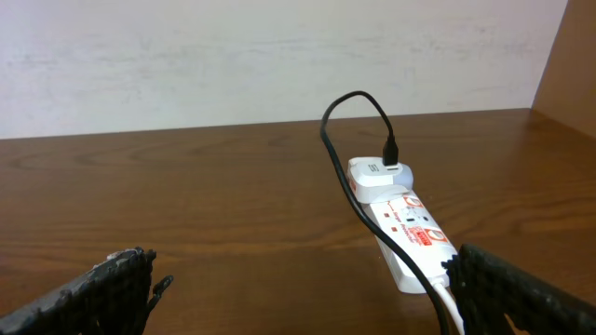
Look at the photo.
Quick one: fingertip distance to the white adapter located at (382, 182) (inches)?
10.3 inches
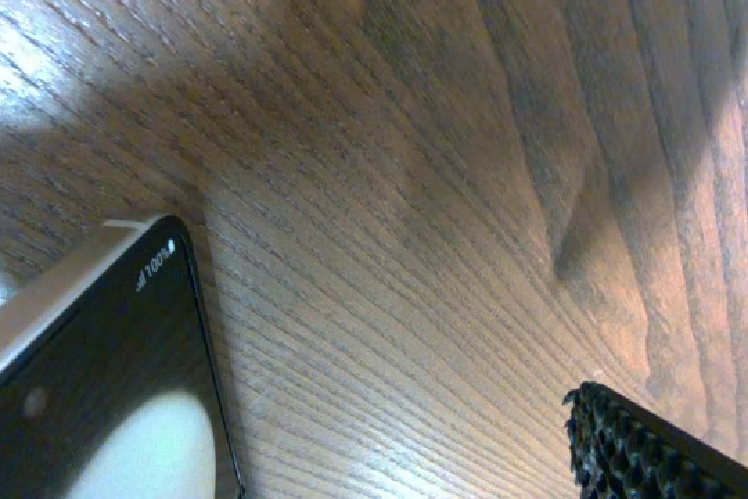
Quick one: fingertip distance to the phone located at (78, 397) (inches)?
2.2 inches
